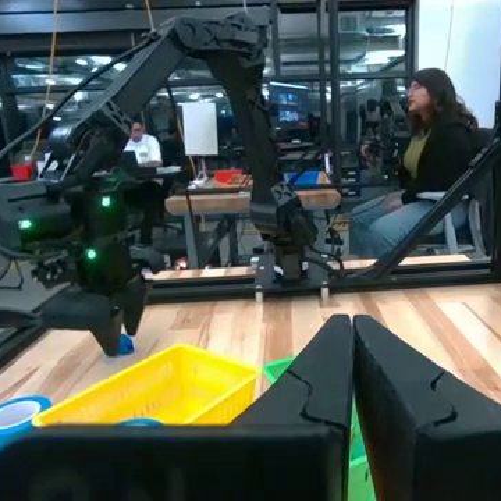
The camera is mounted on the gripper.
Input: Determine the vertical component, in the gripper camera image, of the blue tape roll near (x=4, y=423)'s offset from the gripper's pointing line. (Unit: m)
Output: 0.221 m down
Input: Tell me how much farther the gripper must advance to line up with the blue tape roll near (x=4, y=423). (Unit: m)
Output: about 0.224 m
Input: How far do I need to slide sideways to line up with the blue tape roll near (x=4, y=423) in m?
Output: 0.284 m to the left
